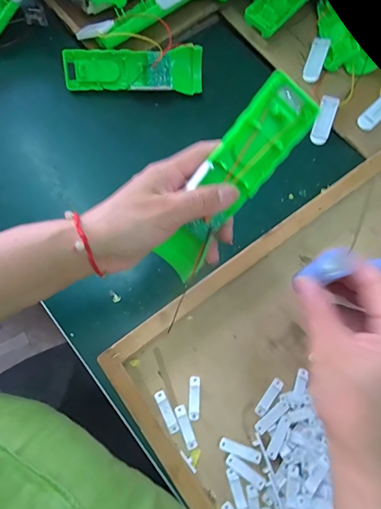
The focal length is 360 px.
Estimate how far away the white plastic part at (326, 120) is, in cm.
44.3
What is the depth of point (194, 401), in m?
0.335
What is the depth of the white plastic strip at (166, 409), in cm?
33.1
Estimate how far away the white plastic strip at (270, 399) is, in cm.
34.0
